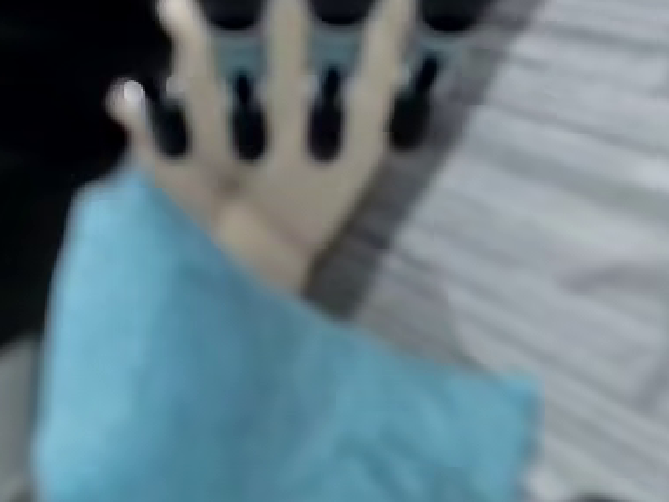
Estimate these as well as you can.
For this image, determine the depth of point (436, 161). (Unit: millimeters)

~702 millimeters.

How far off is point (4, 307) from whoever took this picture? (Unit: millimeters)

~84 millimeters.

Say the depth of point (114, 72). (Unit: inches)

~2.8 inches.

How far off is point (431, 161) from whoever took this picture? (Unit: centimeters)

~70.4 centimeters.

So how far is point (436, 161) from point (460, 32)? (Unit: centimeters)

~62.2 centimeters.

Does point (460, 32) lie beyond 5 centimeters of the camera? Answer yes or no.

Yes.

